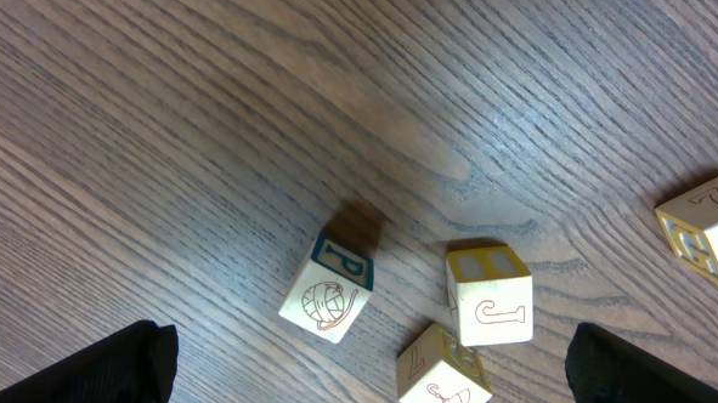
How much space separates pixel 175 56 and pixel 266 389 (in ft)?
0.574

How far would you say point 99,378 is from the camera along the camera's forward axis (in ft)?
0.232

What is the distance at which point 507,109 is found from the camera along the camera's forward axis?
0.166 m

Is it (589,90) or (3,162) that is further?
(3,162)

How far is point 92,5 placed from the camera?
163 millimetres

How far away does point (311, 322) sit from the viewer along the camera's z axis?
165 millimetres

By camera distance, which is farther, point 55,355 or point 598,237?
point 55,355

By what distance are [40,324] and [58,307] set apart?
0.057ft

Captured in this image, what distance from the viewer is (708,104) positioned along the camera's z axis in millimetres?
161

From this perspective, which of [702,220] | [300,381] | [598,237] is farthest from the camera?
[300,381]

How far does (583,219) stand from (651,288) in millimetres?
51

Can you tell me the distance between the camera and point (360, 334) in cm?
20.2

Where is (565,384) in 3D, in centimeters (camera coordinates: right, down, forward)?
(10.8, 9.6, 20.4)

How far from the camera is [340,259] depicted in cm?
17.1

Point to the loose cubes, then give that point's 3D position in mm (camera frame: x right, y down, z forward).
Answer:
[328,295], at (-12, 39, 161)

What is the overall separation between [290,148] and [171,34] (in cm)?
6.8

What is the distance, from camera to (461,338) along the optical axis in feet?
0.535

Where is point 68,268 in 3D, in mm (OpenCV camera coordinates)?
(-149, 35, 199)
